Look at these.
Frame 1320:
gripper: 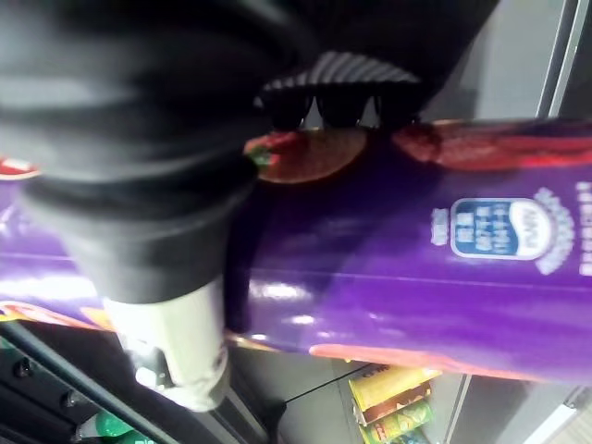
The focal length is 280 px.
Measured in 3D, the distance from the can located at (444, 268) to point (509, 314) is 18 mm.
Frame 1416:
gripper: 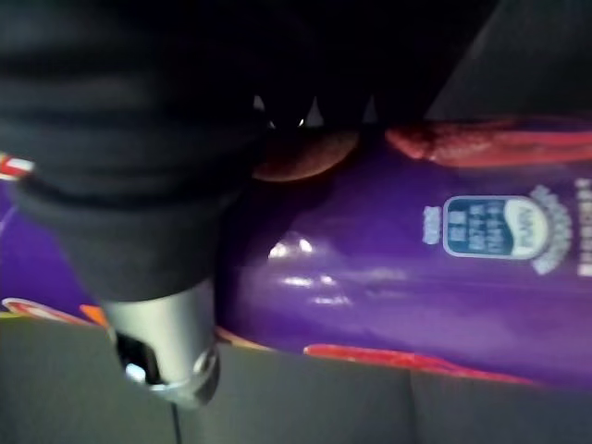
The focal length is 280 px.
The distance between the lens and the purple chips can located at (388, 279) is 67 mm.
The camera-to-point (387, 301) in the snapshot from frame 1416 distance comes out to 69 mm.
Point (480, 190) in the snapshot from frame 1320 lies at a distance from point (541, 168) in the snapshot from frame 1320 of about 15 mm.
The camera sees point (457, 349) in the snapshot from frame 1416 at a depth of 67 mm.
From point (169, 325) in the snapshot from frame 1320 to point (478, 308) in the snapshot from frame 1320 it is 74 mm.
